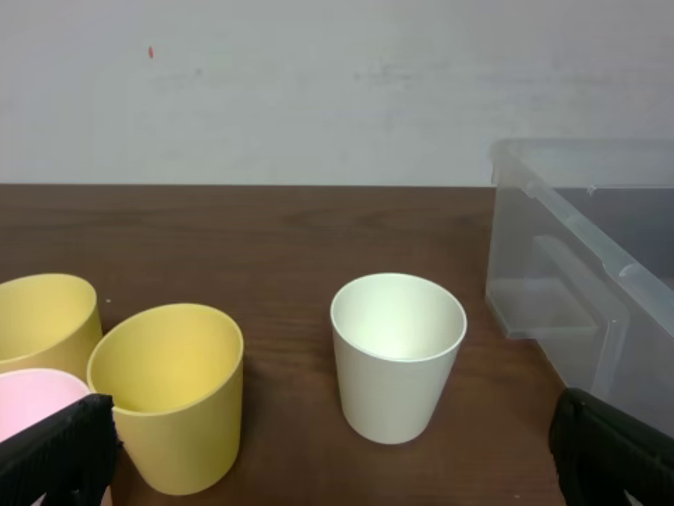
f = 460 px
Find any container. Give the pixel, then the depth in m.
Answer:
x=632, y=267, 0.213 metres
